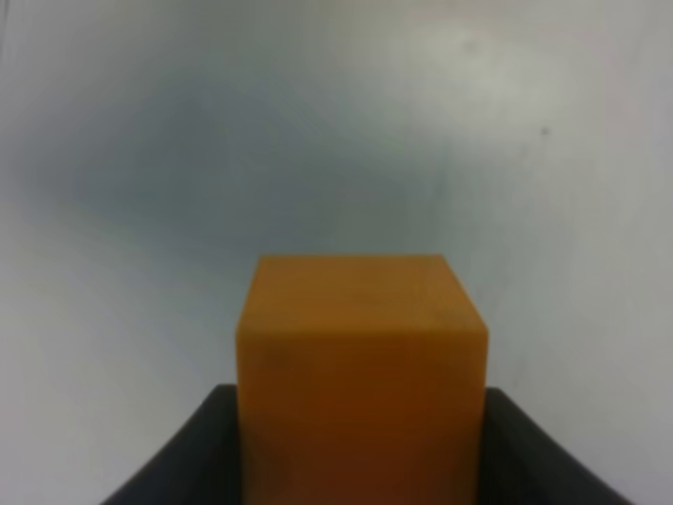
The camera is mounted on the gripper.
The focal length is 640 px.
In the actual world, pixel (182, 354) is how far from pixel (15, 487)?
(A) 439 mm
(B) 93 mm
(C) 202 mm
(B)
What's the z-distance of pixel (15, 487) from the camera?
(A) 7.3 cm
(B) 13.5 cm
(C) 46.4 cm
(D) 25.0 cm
(D)
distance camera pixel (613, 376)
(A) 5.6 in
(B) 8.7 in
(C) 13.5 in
(B)
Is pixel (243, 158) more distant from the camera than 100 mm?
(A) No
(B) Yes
(B)
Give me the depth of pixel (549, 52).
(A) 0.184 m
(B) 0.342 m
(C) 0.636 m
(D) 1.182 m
(A)
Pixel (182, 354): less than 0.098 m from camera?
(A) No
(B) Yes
(A)
